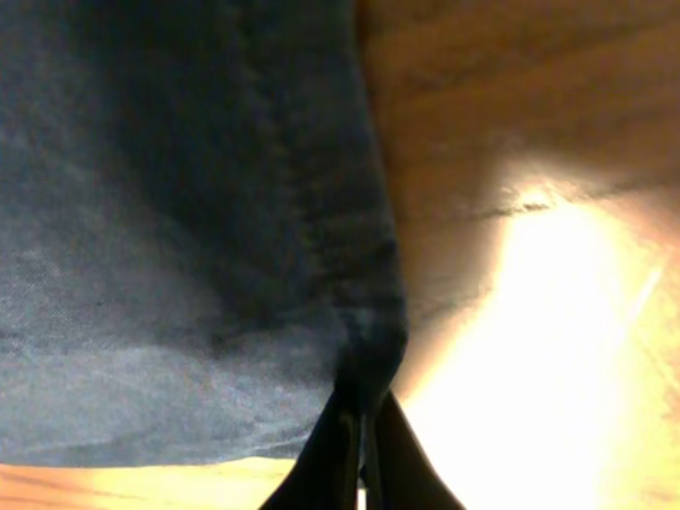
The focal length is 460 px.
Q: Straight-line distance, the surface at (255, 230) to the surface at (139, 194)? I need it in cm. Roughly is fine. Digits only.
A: 2
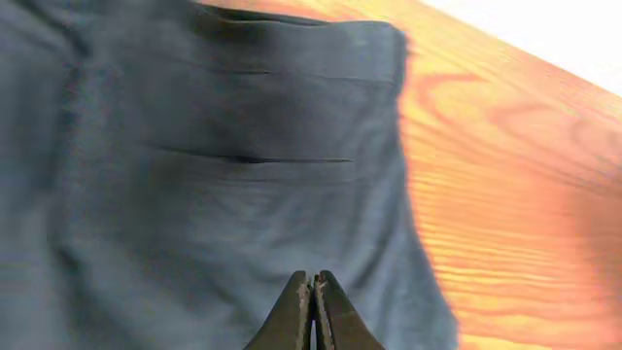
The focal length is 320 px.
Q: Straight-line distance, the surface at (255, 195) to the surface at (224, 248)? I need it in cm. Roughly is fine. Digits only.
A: 4
